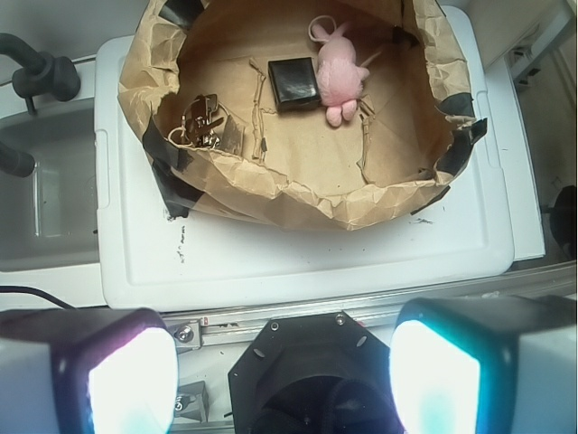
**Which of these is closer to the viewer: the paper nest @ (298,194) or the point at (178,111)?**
the paper nest @ (298,194)

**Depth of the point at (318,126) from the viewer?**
0.292 m

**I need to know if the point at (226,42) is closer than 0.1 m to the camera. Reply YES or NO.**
NO

